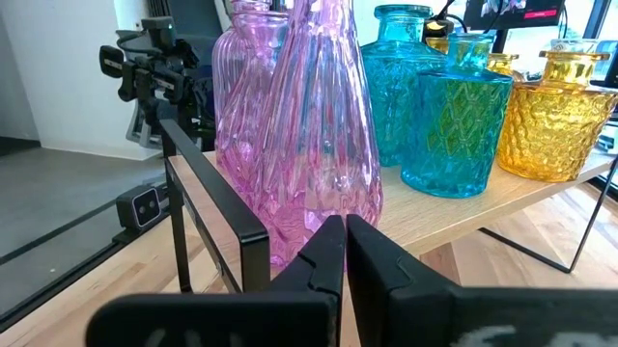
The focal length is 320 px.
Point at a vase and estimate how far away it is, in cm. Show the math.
Position in the image: (462, 95)
Opposite edges: (438, 196), (475, 34)
Size in pixels = √((475 − 438)² + (196 − 34)²) = 166 px
Actual size ≈ 11.1 cm
Distance = focal length × actual size / size in pixels = 320 × 11.1 / 166 = 21.4 cm
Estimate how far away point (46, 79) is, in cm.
294.2
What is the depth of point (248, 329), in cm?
3.6
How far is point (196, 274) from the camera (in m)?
0.350
